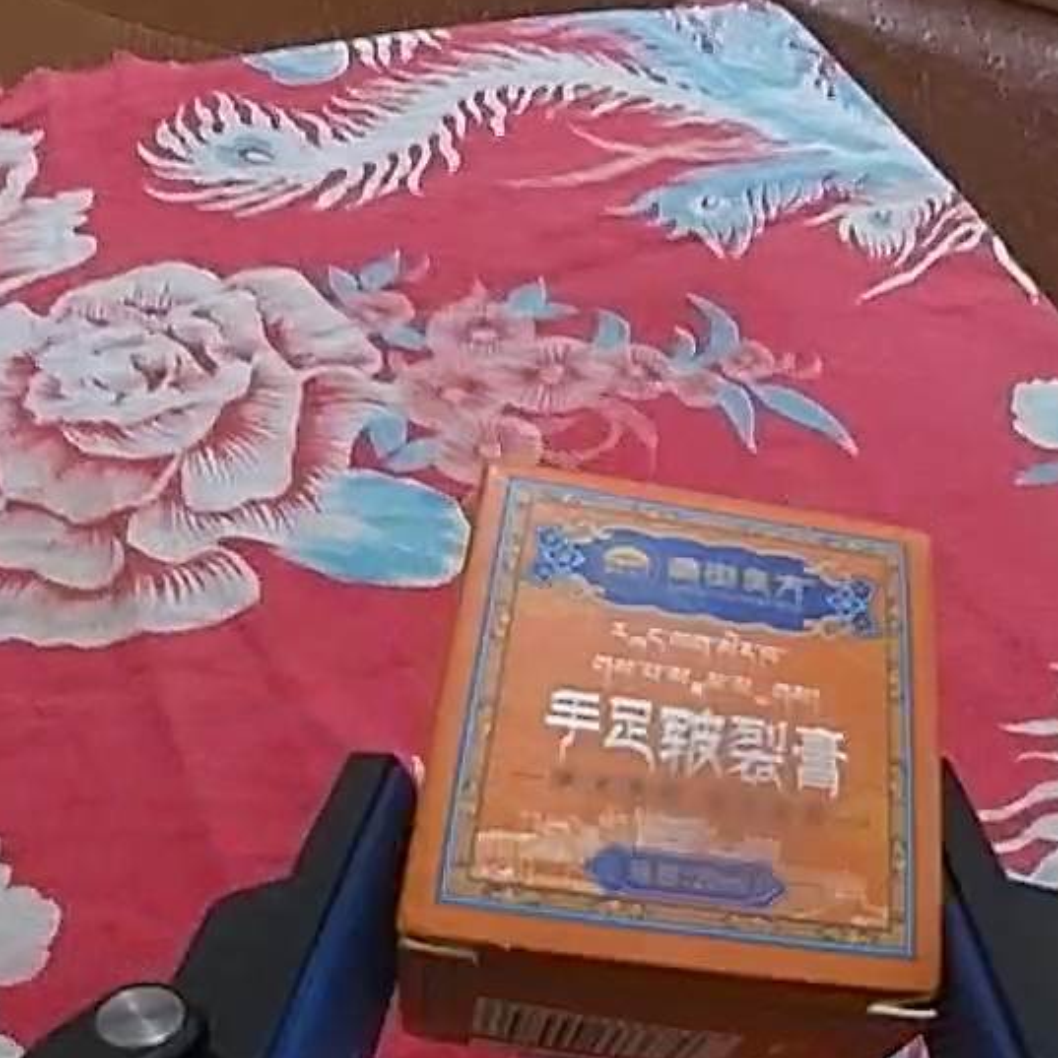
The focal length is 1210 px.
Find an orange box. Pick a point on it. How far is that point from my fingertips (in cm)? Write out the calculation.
Where the fingertips would meet: at (662, 791), depth: about 13.1 cm
Orange box: at (682, 775), depth: about 9.7 cm
Forward = object depth - fingertip depth = 9.7 - 13.1 = -3.4 cm
Right of the fingertips: about 0.2 cm
Down from the fingertips: about -1.0 cm
Distance = sqrt(forward^2 + right^2 + down^2) = sqrt((-3.4)^2 + 0.2^2 + (-1.0)^2) = 3.5 cm
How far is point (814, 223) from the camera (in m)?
0.319
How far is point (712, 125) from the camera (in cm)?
34.6
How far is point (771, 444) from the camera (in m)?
0.263
